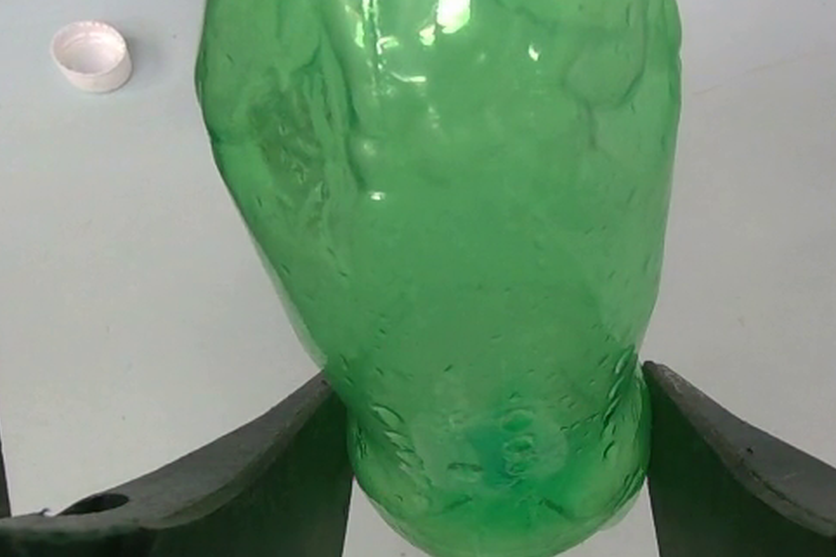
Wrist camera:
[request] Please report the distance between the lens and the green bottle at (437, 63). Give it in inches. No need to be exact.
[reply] 3
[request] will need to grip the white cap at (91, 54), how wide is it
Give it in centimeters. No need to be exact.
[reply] 3
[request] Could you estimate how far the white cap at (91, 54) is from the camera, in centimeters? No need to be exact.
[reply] 32
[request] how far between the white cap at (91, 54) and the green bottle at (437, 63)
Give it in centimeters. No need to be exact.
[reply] 32
